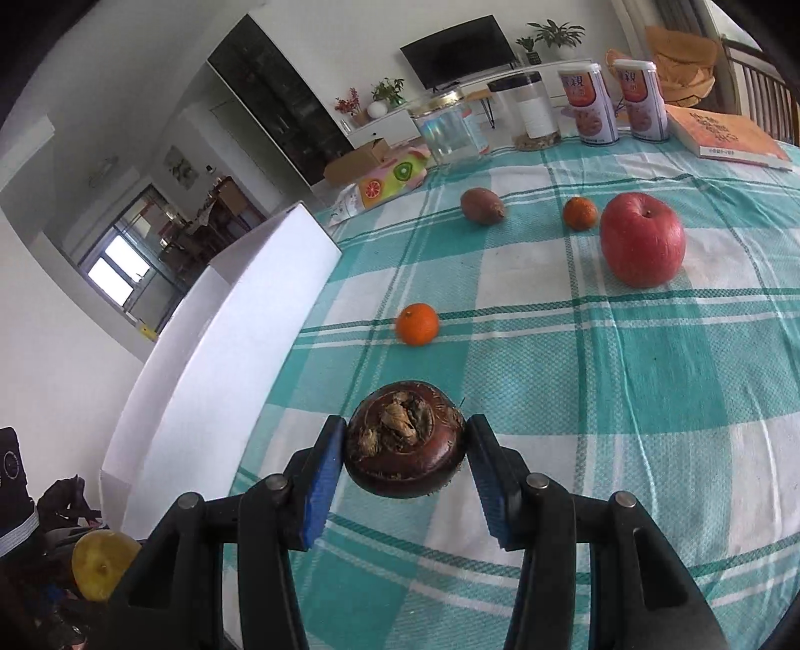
> Advising a photographer using on-camera flash on two matching objects: which risks being underexposed, the red apple or the small orange seen at (417, 325)?
the small orange
> Which side of the frame, left or right, would you cut away to lose the red apple while keeping the dark brown round fruit seen at (405, 439)?
right
> If the dark brown round fruit seen at (405, 439) were pushed straight away from the red apple, which way would it move from the camera's view, right or left?
left
